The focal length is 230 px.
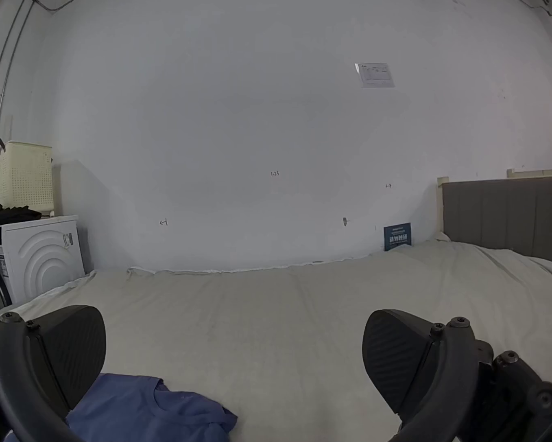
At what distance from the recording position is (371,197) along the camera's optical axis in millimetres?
1182

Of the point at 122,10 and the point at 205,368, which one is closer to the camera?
the point at 205,368

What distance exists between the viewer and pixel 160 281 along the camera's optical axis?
954mm

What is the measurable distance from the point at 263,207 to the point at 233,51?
0.92 metres

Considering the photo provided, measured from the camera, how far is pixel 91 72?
1.06 m

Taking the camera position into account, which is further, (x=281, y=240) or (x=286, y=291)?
(x=281, y=240)

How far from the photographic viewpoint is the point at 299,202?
1.18 meters

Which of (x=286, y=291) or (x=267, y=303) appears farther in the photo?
(x=286, y=291)

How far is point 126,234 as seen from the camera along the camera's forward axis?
3.951ft

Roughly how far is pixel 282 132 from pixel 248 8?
881 millimetres

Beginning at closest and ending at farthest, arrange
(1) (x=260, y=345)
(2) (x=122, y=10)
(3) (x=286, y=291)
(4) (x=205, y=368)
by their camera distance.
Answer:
(4) (x=205, y=368), (1) (x=260, y=345), (3) (x=286, y=291), (2) (x=122, y=10)

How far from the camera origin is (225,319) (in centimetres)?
63.3

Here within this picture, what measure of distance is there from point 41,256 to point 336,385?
1375 millimetres

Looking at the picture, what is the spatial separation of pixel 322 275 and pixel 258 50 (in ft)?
4.00

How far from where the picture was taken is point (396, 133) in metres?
1.14

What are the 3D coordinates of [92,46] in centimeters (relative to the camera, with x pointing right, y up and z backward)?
(-136.4, 133.5, -102.5)

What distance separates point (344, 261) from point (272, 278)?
0.38 metres

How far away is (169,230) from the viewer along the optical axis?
3.928ft

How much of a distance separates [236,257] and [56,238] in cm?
104.8

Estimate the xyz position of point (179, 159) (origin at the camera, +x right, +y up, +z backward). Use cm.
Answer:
(-52.3, 33.3, -115.1)

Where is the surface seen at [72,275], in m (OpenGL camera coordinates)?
(-1.180, -0.373, -0.990)

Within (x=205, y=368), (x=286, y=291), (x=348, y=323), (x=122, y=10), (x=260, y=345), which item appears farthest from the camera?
(x=122, y=10)

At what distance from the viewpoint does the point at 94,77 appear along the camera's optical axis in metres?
1.07
